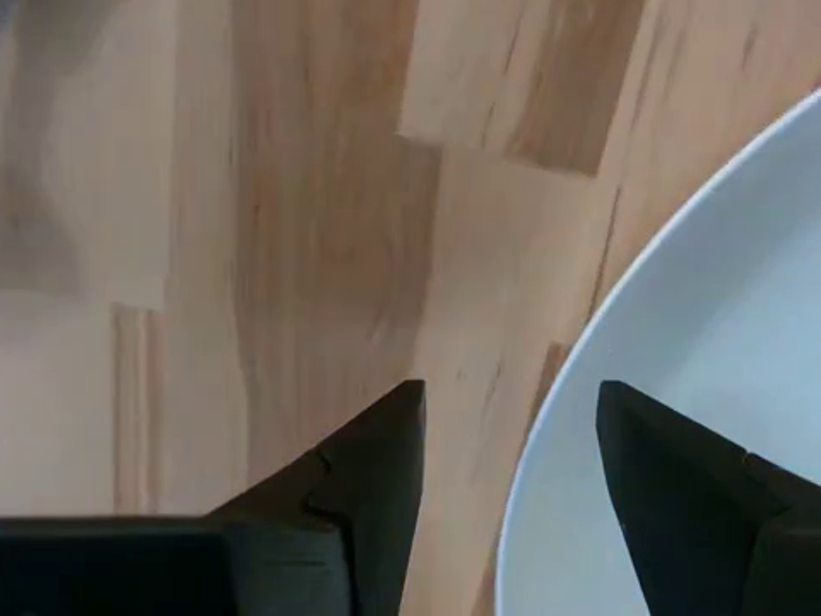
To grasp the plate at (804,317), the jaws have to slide right.
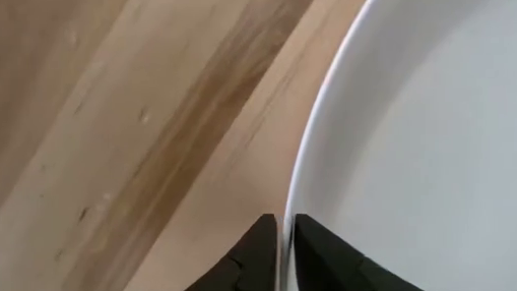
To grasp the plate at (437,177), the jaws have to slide right.
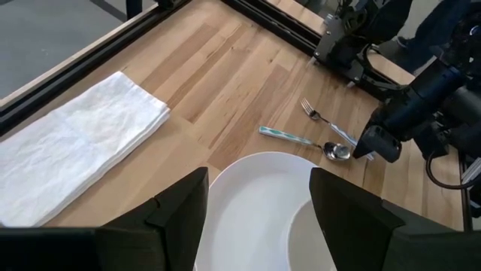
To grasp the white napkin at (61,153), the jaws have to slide left.
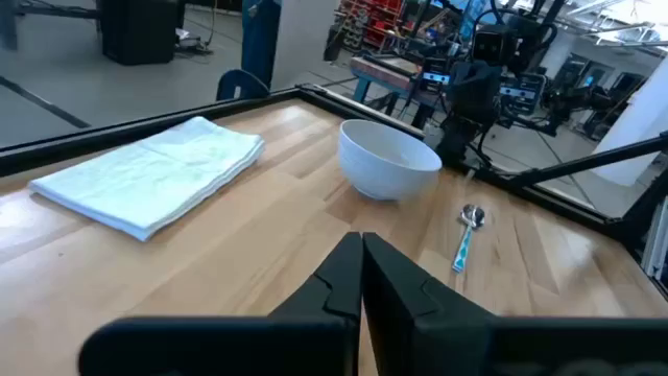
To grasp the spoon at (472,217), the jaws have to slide right.
